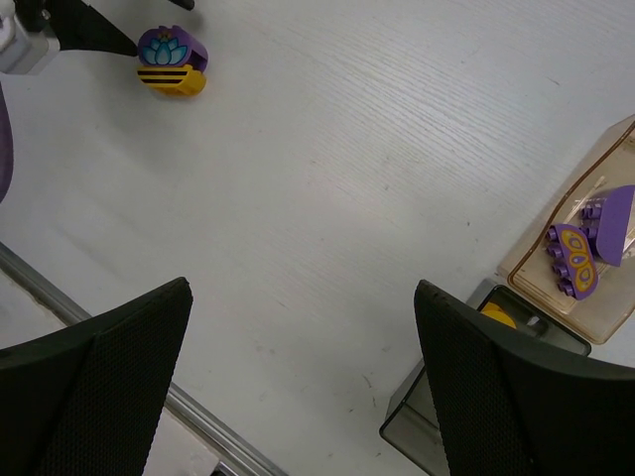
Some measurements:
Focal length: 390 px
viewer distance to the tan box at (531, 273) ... 13.5 in.
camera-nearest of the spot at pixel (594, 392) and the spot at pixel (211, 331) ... The spot at pixel (594, 392).
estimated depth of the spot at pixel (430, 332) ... 5.0 in.
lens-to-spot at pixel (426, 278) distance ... 14.5 in.
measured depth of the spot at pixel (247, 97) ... 15.9 in.
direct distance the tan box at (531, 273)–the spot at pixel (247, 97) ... 12.7 in.
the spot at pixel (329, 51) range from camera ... 14.9 in.
